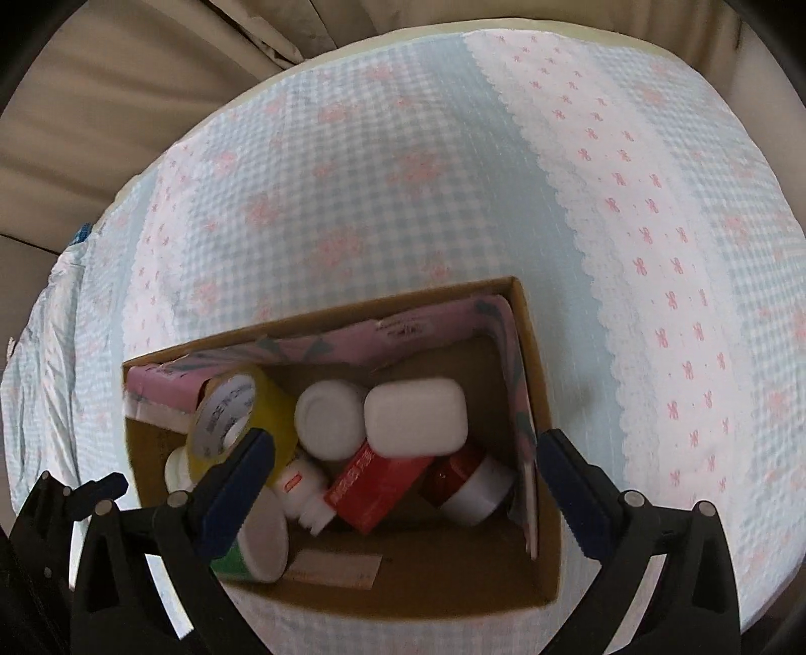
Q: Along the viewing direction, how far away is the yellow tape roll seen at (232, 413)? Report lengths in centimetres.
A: 21.6 centimetres
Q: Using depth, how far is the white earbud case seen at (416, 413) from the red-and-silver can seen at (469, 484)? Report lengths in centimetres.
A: 5.2 centimetres
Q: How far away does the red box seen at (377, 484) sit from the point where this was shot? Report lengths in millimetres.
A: 182 millimetres
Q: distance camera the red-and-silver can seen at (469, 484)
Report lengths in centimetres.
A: 16.0 centimetres
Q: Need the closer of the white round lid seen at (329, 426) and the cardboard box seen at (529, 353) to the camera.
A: the cardboard box
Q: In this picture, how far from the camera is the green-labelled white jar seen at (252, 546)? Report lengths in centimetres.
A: 13.6 centimetres
